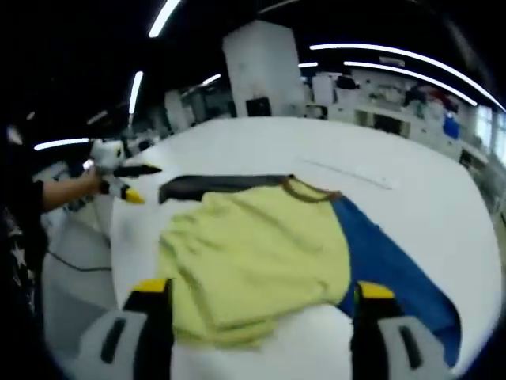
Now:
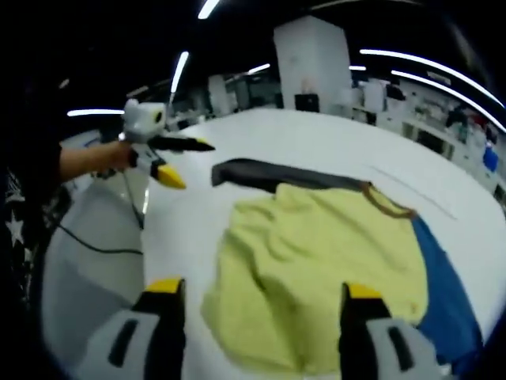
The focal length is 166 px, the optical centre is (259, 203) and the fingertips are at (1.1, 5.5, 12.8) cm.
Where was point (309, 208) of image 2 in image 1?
[227, 210]
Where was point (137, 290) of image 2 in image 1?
[110, 298]
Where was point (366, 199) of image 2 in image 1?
[284, 192]
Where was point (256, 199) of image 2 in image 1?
[190, 210]
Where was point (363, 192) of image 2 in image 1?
[282, 186]
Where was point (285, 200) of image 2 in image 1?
[208, 207]
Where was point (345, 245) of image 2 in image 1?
[258, 238]
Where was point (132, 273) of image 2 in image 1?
[104, 286]
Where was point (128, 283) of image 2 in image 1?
[102, 294]
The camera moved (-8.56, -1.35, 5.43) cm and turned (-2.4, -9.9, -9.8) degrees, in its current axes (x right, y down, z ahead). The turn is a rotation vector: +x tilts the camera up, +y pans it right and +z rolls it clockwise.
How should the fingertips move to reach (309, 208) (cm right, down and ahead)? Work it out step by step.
In image 1: (227, 210)
Lens distortion: small
Without the rotation = (227, 210) rotated by (2.4, 9.9, 9.8) degrees = (256, 200)
Shift in x = 256 - 309 = -53 px
Pixels from centre = 256 - 259 = -3 px
Depth = (focal length * move right - pixels from centre * move ahead) / shift = (166 * (-8.56) - (-3) * 5.43) / (-53) = (-1420.96 - (-16.29)) / (-53) = -1404.67 / (-53) = 26.5 cm
Right of the camera ≈ 8.3 cm
Down from the camera ≈ 0.9 cm
From the fingertips = (right, down, depth) - fingertips = (8.3, 0.9, 26.5) - (1.1, 5.5, 12.8) = (7.2, -4.6, 13.7) cm
Is that point where the fingertips would close? no
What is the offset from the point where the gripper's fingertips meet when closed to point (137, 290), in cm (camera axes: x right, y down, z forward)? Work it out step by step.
In image 1: (110, 298)
Lens distortion: too large to triangulate
Depth by eye ≈ 18.2 cm
Right of the camera ≈ -19.3 cm
Down from the camera ≈ 13.8 cm
From the fingertips = (right, down, depth) - fingertips = (-19.3, 13.8, 18.2) - (1.1, 5.5, 12.8) = (-20.4, 8.3, 5.4) cm
Is that point where the fingertips would close? no
